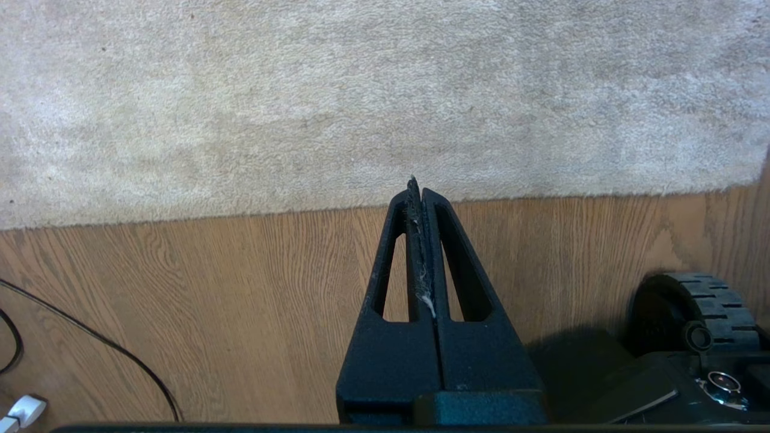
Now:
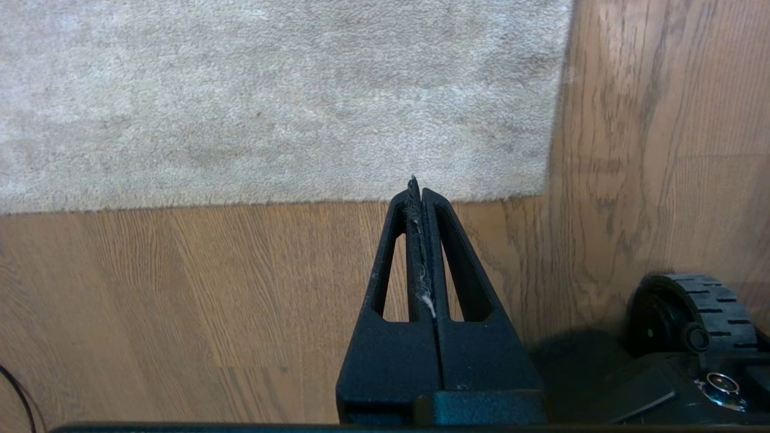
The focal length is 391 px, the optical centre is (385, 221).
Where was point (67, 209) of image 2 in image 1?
[248, 212]
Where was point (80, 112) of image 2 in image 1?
[281, 111]
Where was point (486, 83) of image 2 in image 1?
[727, 69]
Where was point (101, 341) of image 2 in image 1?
[258, 346]
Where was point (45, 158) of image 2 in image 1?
[236, 160]
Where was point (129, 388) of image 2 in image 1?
[279, 394]
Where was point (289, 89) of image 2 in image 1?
[510, 81]
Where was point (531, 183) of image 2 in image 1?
[749, 173]
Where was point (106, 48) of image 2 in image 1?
[321, 44]
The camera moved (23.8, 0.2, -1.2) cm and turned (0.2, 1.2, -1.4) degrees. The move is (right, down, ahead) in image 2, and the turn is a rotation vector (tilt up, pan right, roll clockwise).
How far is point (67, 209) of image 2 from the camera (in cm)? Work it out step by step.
Same point in image 1: (248, 212)
Lens distortion: small
Corrected for the turn = (248, 212) rotated by (-0.2, -1.2, 1.4) degrees = (239, 210)
Shift in x = 239 - 67 = 172 px
Pixels from centre = 239 - 385 = -146 px
Depth = (focal length * move right - pixels from centre * move ahead) / shift = (391 * 23.8 - (-146) * (-1.2)) / 172 = (9305.8 - 175.2) / 172 = 9130.6 / 172 = 53.1 cm
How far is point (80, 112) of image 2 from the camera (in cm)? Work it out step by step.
Same point in image 1: (281, 111)
Lens distortion: small
Corrected for the turn = (281, 111) rotated by (-0.2, -1.2, 1.4) degrees = (275, 109)
Shift in x = 275 - 80 = 195 px
Pixels from centre = 275 - 385 = -110 px
Depth = (focal length * move right - pixels from centre * move ahead) / shift = (391 * 23.8 - (-110) * (-1.2)) / 195 = (9305.8 - 132) / 195 = 9173.8 / 195 = 47.0 cm
